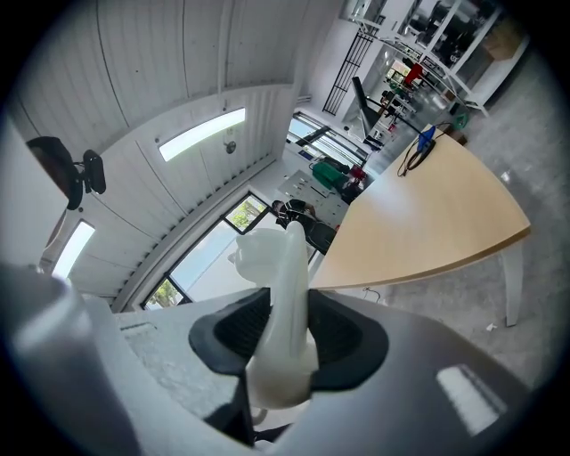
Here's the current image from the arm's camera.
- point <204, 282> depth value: 2.130 m
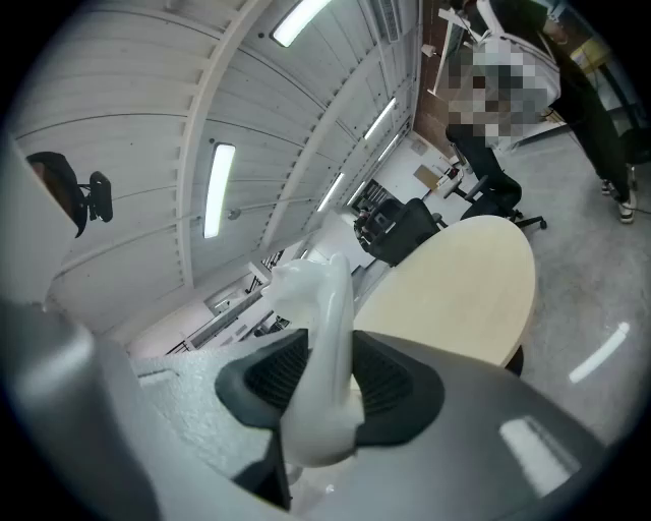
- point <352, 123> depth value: 2.657 m
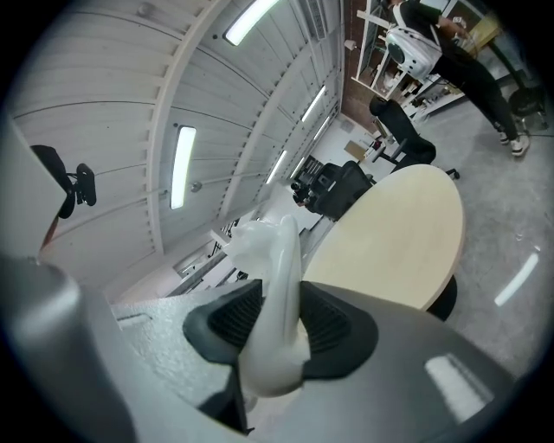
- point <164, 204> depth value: 1.616 m
